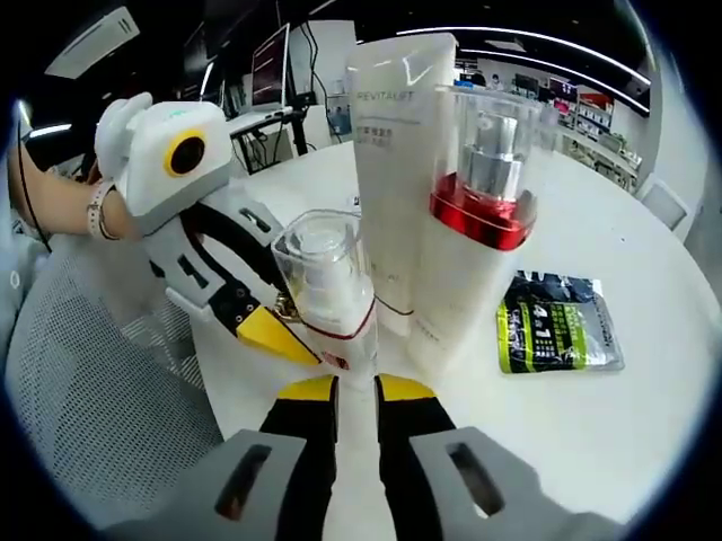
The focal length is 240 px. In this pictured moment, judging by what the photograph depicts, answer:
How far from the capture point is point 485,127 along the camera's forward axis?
56mm

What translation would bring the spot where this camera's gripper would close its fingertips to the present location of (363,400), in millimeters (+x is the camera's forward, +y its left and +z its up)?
(16, 8, -33)

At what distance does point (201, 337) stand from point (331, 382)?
0.549 ft

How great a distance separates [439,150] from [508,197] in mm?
32

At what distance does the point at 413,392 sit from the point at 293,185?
1.336 ft

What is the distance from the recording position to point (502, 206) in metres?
0.065

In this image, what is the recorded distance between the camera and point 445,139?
0.243ft

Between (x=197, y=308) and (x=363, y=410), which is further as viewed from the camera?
(x=363, y=410)

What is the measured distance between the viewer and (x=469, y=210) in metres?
0.070

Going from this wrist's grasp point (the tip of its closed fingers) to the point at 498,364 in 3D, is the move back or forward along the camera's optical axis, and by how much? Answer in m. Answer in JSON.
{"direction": "forward", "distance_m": 0.019}

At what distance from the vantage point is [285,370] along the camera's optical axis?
164mm

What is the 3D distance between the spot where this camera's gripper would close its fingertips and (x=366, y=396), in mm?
36

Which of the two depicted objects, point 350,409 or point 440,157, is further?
point 350,409

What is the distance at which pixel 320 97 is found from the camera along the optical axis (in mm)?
3238

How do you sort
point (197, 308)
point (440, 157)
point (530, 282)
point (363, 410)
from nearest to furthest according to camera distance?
1. point (440, 157)
2. point (197, 308)
3. point (363, 410)
4. point (530, 282)

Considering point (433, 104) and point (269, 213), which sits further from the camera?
point (269, 213)

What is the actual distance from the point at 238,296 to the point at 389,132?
4.34 inches

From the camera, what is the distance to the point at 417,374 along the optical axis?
0.153 m

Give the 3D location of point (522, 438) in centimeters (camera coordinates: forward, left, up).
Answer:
(10.1, -11.1, -11.6)

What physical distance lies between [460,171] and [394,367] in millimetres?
136

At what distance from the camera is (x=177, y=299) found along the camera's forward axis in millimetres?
103

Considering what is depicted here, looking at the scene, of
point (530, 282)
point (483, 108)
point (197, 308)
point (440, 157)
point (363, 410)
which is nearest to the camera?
point (483, 108)

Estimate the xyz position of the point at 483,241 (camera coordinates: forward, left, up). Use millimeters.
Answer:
(70, -41, 9)

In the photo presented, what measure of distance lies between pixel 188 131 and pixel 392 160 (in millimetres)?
102

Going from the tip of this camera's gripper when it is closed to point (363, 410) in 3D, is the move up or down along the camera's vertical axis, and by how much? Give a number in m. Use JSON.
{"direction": "down", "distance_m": 0.039}

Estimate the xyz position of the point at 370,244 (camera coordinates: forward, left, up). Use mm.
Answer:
(135, -6, 15)

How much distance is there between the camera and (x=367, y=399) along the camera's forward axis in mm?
144
